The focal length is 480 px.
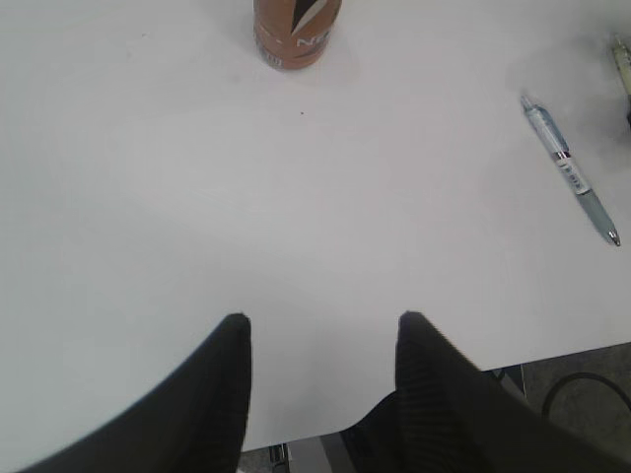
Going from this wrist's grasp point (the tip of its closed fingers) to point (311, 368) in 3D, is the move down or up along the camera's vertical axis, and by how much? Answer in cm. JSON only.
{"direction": "down", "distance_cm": 8.4}

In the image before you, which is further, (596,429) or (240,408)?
(596,429)

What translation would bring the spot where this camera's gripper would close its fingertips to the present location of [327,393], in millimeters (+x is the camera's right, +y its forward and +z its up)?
(7, 263, -105)

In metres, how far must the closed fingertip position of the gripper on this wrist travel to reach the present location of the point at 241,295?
0.263

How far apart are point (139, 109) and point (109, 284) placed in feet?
0.434

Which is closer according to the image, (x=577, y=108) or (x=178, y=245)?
(x=178, y=245)

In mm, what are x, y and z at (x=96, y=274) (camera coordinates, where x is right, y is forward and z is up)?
(-162, 361, -40)

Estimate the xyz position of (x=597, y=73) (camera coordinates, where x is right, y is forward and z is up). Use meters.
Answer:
(0.240, 0.416, 0.125)

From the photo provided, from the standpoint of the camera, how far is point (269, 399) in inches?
14.84

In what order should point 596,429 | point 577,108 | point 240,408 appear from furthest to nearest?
point 596,429, point 577,108, point 240,408

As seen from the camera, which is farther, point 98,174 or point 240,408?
point 98,174

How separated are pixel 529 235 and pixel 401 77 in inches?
6.63

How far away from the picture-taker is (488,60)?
0.404 meters

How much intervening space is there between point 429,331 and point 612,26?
0.433 m

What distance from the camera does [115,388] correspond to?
36.2 cm

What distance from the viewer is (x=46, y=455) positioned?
0.354m

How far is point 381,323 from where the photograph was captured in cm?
38.9

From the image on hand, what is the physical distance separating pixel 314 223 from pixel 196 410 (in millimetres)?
308

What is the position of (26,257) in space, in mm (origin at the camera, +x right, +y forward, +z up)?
(-210, 355, -27)

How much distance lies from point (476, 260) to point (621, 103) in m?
0.186

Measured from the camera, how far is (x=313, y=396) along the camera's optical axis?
1.252ft

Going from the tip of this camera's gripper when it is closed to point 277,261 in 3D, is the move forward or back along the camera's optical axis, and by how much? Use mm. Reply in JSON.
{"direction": "forward", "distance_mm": 259}

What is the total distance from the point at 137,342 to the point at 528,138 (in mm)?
352

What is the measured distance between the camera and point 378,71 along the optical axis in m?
0.392

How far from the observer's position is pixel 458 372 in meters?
0.088

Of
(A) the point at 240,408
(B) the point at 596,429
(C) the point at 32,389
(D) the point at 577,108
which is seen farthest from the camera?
(B) the point at 596,429

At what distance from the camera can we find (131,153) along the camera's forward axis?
1.202 ft
